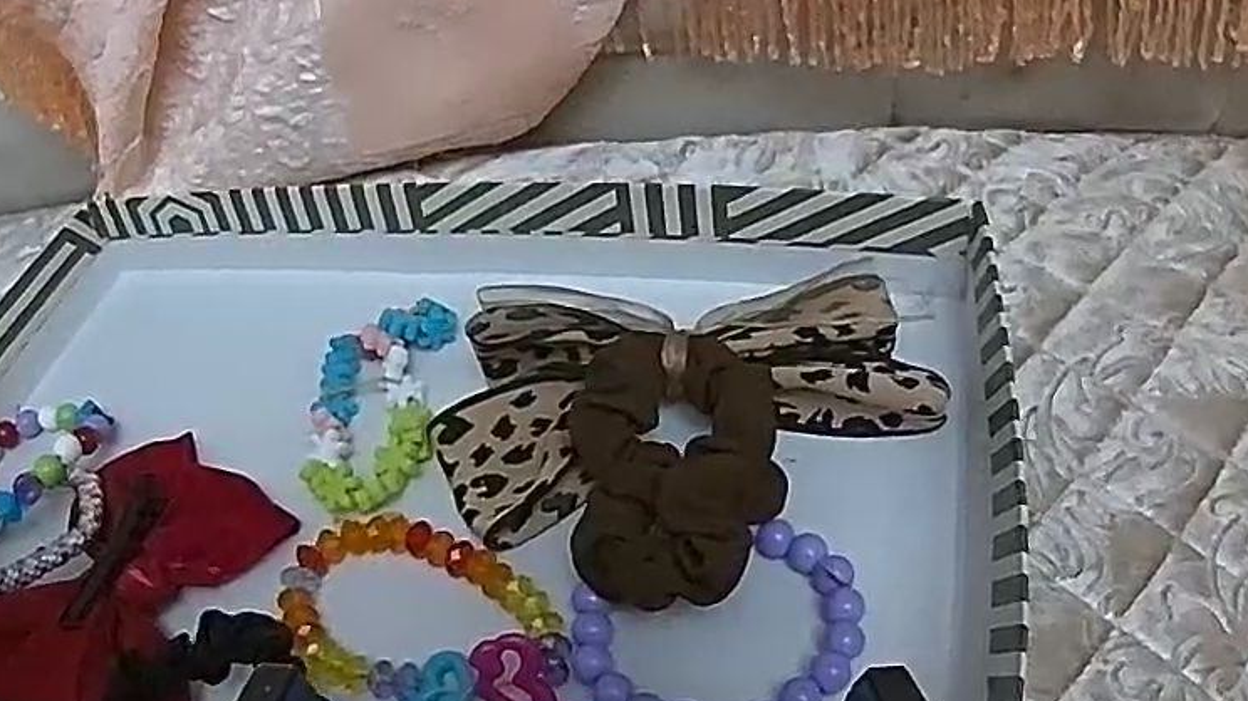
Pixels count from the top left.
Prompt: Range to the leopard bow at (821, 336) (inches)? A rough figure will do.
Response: 11

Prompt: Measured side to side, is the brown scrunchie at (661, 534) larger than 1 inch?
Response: Yes

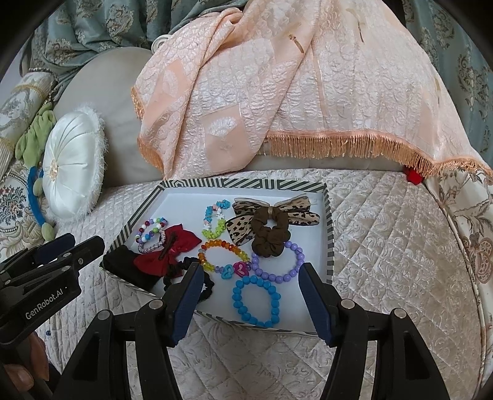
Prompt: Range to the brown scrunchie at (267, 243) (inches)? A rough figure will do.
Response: 9

